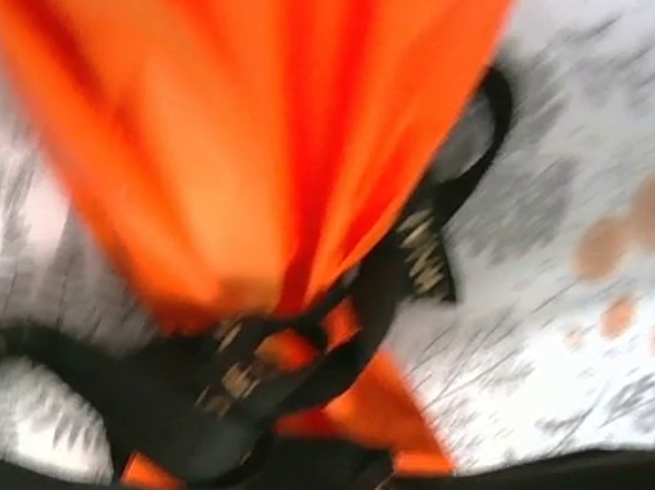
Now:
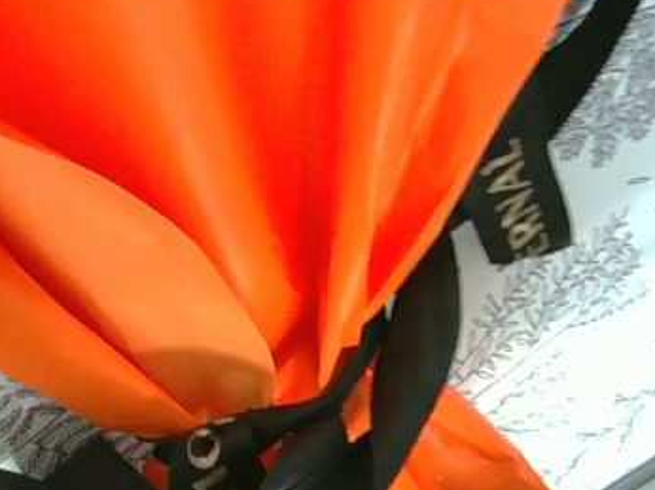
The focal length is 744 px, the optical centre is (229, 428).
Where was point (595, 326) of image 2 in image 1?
[490, 387]
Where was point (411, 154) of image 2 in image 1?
[379, 168]
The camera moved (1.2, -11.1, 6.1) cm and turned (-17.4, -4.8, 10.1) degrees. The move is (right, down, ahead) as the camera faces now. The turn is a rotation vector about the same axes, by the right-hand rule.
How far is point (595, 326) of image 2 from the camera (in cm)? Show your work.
Match in image 1: (490, 387)
Lens distortion: small
With the camera's turn undone = (490, 387) rotated by (17.4, 4.8, -10.1) degrees = (552, 86)
Shift in y = 86 - 326 = -240 px
Pixels from centre = 86 - 428 = -342 px
Depth = (focal length * move down - pixels from centre * move ahead) / shift = (744 * (-11.1) - (-342) * 6.1) / (-240) = (-8258.4 - (-2086.2)) / (-240) = -6172.2 / (-240) = 25.7 cm
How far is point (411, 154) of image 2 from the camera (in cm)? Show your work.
Match in image 1: (379, 168)
Lens distortion: small
With the camera's turn undone = (379, 168) rotated by (17.4, 4.8, -10.1) degrees = (399, -170)
Shift in y = -170 - 154 = -324 px
Pixels from centre = -170 - 428 = -598 px
Depth = (focal length * move down - pixels from centre * move ahead) / shift = (744 * (-11.1) - (-598) * 6.1) / (-324) = (-8258.4 - (-3647.8)) / (-324) = -4610.6 / (-324) = 14.2 cm
